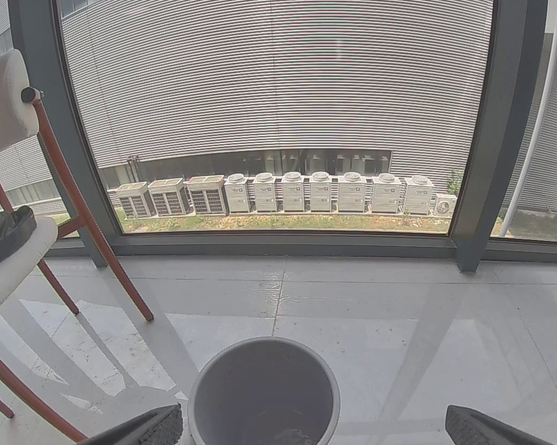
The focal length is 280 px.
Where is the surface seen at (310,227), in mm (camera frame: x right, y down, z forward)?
(126, 20, 1120)

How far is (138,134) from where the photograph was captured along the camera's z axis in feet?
3.495

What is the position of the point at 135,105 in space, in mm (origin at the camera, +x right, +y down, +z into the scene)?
(-552, -465, 1018)

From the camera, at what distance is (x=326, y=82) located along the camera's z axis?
0.893m

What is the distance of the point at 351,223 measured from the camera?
1079mm

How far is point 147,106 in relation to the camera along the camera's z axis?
1.020 meters

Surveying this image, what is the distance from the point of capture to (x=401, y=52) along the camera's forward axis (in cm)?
79.3

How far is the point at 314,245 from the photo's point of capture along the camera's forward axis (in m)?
1.041

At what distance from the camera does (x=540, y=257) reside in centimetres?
88.9

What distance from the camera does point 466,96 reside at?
0.807m

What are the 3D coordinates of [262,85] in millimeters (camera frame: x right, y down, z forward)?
(-60, -469, 936)

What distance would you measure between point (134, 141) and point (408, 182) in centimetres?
107.8

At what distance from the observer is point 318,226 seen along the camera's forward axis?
1.114 m

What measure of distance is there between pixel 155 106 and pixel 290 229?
715 mm
